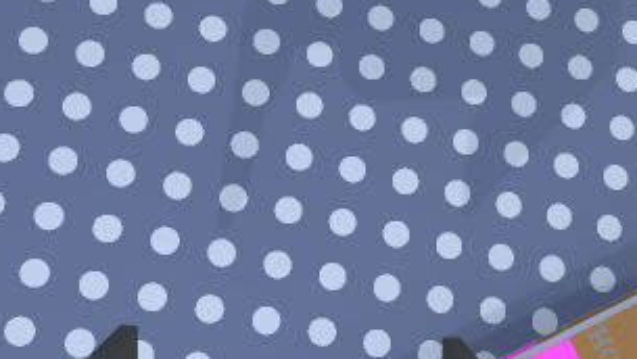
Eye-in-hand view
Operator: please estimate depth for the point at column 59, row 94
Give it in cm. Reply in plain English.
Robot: Seen from the camera, the point at column 59, row 94 lies at a depth of 24.5 centimetres.
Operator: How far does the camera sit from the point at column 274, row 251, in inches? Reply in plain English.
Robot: The camera is separated from the point at column 274, row 251 by 9.6 inches.
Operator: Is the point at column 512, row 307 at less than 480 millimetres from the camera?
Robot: yes
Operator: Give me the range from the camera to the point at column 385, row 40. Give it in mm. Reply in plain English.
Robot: Relative to the camera, the point at column 385, row 40 sits at a depth of 269 millimetres.
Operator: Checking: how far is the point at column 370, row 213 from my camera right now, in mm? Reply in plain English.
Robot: From the lens, the point at column 370, row 213 is about 253 millimetres away.
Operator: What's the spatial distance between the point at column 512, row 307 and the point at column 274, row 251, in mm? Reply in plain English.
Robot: The distance from the point at column 512, row 307 to the point at column 274, row 251 is 81 millimetres.
